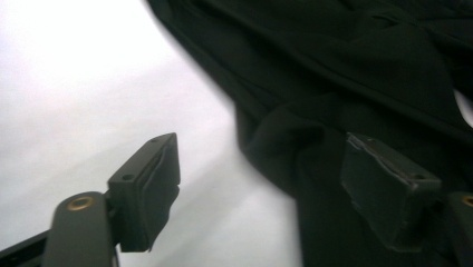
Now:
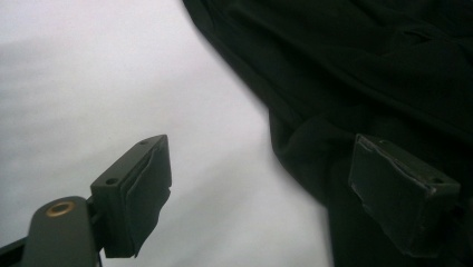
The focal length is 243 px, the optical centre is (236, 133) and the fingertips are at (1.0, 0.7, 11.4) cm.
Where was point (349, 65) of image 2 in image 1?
[318, 51]
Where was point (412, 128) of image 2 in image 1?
[381, 114]
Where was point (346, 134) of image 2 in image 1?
[310, 123]
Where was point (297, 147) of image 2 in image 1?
[262, 140]
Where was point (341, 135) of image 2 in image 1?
[305, 124]
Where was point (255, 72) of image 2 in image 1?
[219, 64]
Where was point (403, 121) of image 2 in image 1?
[372, 107]
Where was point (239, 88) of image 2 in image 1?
[203, 81]
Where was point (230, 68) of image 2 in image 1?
[193, 60]
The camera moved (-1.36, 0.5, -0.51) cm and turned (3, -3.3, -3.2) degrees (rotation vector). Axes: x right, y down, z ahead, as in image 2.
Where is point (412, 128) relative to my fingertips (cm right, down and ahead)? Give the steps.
Match in image 1: (381, 114)
Lens distortion: small, but the shift is too small to rely on once the turn is undone
Depth ≈ 17.4 cm
Right of the camera = (x − centre x) × depth ÷ focal length = (412 − 236) × 17.4 ÷ 243 = 12.6 cm
Down from the camera = (y − centre y) × depth ÷ focal length = (128 − 133) × 17.4 ÷ 243 = -0.4 cm
Offset = (right, down, depth) − fingertips = (12.6, -0.4, 17.4) − (1.0, 0.7, 11.4) = (11.6, -1.1, 6.0) cm
If I closed now, would that point be between the fingertips? no
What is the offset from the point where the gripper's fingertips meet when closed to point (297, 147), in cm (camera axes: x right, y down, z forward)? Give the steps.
Match in image 1: (262, 140)
Lens distortion: small
Corrected for the turn = (262, 140) rotated by (-3, 3.3, 3.2) degrees = (276, 155)
Shift in x = 276 − 297 = -21 px
Pixels from centre = 276 − 236 = 40 px
Depth = (focal length × move right − pixels from centre × move ahead) ÷ shift = (243 × (-1.36) − 40 × (-0.51)) ÷ (-21) = (-330.48 − (-20.4)) ÷ (-21) = -310.08 ÷ (-21) = 14.8 cm
Right of the camera = (x − centre x) × depth ÷ focal length = (297 − 236) × 14.8 ÷ 243 = 3.7 cm
Down from the camera = (y − centre y) × depth ÷ focal length = (147 − 133) × 14.8 ÷ 243 = 0.9 cm
Offset = (right, down, depth) − fingertips = (3.7, 0.9, 14.8) − (1.0, 0.7, 11.4) = (2.7, 0.2, 3.4) cm
If I closed now, would that point be between the fingertips? no
